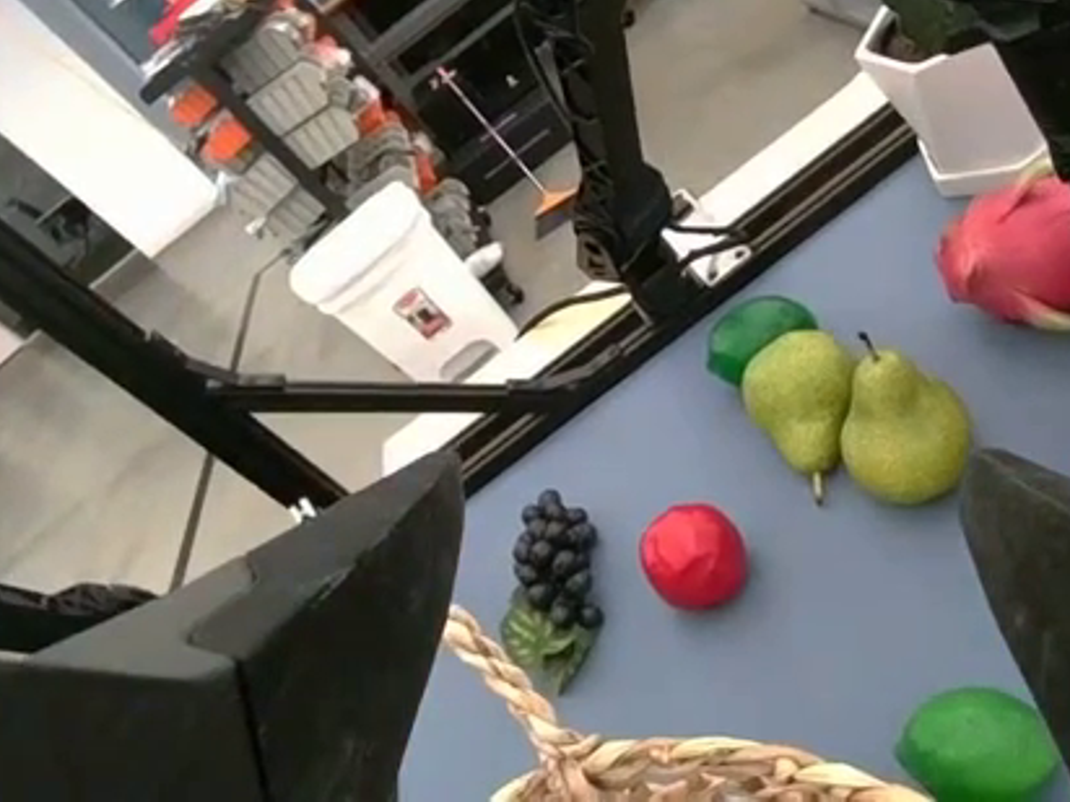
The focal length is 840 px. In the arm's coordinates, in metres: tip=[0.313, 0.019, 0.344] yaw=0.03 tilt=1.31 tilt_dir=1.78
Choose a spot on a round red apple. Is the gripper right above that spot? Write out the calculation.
Round red apple: at (692, 551)
Where the gripper would land: below the image
Error right in the image ≈ -0.173 m
Error up in the image ≈ 0.251 m
Image right, in the arm's axes = (cos(yaw), sin(yaw)) = (cos(0.03), sin(0.03)) = (1.000, 0.030)
Image up, in the arm's axes = (-sin(yaw), cos(yaw)) = (-0.030, 1.000)
Move = error right × image right + error up × image up = -0.173 × (1.000, 0.030) + 0.251 × (-0.030, 1.000) = (-0.181, 0.246) m
Target = tip + move = (0.313, 0.019) + (-0.181, 0.246) = (0.132, 0.265) m
Length of the move = √((-0.181)² + 0.246²) = 0.305 m
Lined up (within 0.02 m)? 0.305 ≥ 0.02, so no
